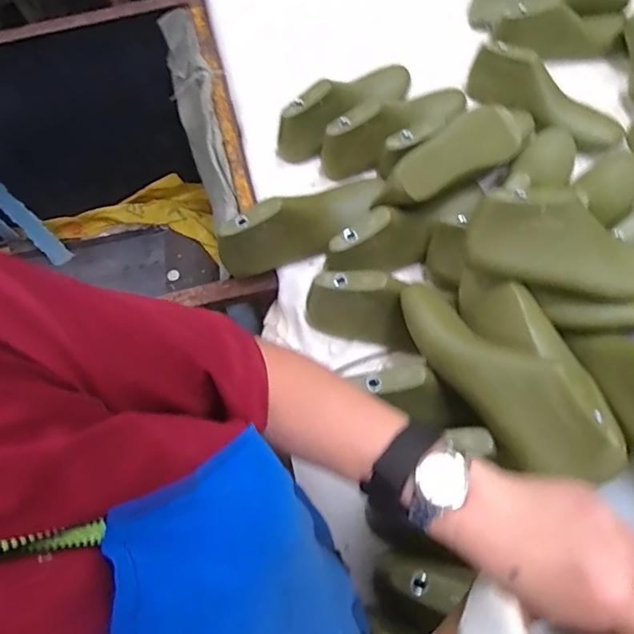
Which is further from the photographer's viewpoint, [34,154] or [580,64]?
[34,154]

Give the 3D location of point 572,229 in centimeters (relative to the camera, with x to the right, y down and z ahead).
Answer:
(25.3, -8.7, 48.7)

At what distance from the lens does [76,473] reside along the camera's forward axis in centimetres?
16.7

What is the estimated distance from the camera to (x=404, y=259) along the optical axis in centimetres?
64.8

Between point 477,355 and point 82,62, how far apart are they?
3.112ft

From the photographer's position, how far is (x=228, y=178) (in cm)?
76.0

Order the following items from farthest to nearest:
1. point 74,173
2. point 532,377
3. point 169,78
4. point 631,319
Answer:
point 74,173 > point 169,78 > point 631,319 > point 532,377

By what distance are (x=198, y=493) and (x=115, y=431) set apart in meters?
0.04

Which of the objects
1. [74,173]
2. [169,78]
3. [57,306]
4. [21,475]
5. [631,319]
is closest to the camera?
[21,475]

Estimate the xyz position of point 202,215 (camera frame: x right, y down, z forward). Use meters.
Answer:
(-0.311, -0.276, 1.344)

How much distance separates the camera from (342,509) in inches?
21.03

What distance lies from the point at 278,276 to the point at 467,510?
0.45 metres

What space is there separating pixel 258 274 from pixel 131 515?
0.51 meters

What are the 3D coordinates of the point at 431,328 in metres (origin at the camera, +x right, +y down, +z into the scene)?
(0.120, 0.012, 0.516)

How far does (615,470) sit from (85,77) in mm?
1124

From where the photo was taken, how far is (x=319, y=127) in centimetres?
72.7

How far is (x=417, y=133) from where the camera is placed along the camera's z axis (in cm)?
67.6

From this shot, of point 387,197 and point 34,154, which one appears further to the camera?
point 34,154

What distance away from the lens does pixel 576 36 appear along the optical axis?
81.6cm

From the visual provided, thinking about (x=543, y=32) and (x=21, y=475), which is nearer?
(x=21, y=475)

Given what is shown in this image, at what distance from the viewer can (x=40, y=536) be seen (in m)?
0.15

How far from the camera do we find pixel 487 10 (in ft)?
2.91

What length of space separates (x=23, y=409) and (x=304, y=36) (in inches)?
73.79
